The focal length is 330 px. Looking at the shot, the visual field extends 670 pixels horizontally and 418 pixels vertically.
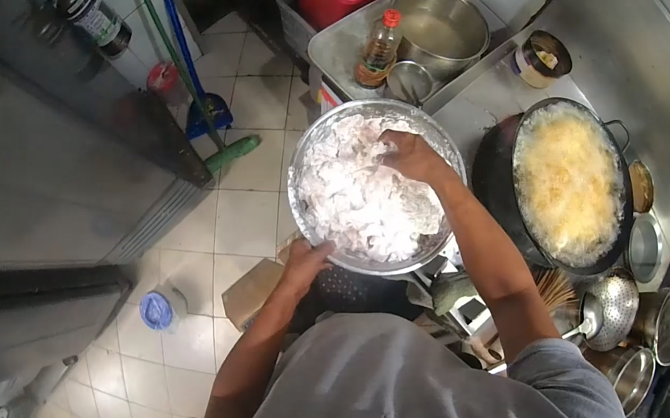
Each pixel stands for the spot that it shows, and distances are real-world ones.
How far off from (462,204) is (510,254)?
0.10 m

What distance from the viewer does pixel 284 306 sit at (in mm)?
519

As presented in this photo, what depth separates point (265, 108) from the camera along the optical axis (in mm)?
1496

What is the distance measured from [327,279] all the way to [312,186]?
0.90m

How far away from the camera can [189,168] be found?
4.186ft

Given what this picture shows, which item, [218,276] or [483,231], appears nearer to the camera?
[483,231]

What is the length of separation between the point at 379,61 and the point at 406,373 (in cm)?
65.9

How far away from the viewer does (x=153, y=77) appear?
123.6 cm

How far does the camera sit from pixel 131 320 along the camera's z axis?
4.284ft

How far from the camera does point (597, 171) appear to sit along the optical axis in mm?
610

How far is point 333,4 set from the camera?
94.0 cm

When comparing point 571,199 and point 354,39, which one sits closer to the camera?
point 571,199

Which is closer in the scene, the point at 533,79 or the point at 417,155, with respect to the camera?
the point at 417,155

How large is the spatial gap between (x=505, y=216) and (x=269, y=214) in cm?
103.3

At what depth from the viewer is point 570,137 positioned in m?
0.62

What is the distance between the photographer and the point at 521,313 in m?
0.35

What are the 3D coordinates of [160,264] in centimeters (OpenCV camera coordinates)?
(-84.7, 26.2, 138.0)

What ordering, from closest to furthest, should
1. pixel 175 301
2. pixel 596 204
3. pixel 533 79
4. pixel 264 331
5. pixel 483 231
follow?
pixel 483 231 < pixel 264 331 < pixel 596 204 < pixel 533 79 < pixel 175 301

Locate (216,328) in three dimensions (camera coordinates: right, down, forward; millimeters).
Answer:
(-555, 540, 1347)

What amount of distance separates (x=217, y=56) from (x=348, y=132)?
1.17 metres

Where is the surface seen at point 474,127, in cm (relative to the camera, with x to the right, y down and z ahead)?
(37.5, -22.6, 80.6)

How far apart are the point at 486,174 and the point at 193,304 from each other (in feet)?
4.28

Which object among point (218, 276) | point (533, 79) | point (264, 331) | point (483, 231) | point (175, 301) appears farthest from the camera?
point (218, 276)
